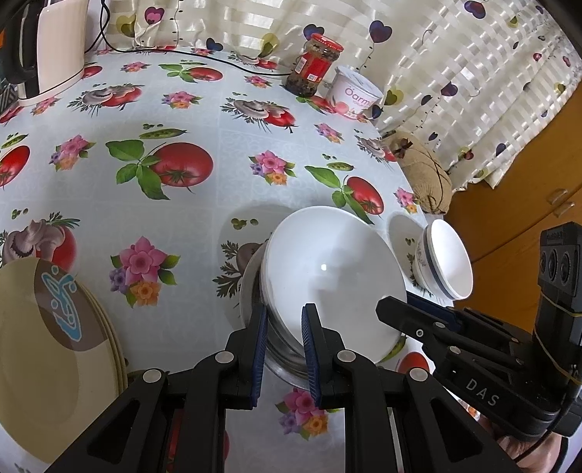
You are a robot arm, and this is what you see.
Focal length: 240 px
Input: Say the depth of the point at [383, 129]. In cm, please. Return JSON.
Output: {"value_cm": 66.4}
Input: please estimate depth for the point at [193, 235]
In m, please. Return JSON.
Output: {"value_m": 0.192}
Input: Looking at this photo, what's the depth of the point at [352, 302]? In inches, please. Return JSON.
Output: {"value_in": 7.2}
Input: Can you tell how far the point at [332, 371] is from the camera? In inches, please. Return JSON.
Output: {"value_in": 2.8}
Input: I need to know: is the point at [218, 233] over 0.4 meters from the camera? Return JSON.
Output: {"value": false}
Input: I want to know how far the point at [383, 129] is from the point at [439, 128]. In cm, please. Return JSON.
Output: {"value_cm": 28.1}
